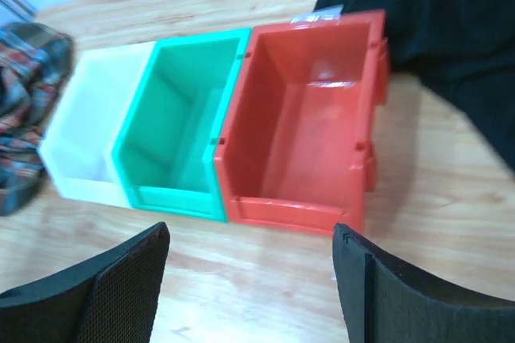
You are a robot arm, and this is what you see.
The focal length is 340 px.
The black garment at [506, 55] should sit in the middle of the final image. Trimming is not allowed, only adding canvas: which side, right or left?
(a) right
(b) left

(a)

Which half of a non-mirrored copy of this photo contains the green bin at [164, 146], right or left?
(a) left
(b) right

(a)

